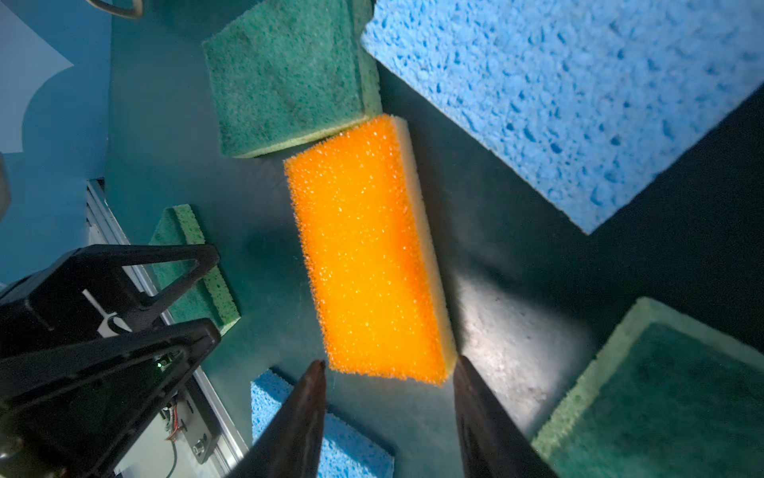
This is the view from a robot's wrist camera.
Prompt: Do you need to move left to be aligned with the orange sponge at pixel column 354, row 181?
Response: Yes.

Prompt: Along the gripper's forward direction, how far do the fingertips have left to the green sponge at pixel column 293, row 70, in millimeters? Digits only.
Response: 93

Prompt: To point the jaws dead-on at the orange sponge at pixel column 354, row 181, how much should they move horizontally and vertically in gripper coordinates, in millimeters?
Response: 13 left; 51 up

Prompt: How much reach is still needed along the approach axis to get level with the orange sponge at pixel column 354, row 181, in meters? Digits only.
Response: 0.05

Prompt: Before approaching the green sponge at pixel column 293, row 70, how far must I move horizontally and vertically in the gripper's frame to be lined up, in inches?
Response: 2 left; 4 up

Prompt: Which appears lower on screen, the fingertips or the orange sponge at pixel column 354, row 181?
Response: The fingertips.

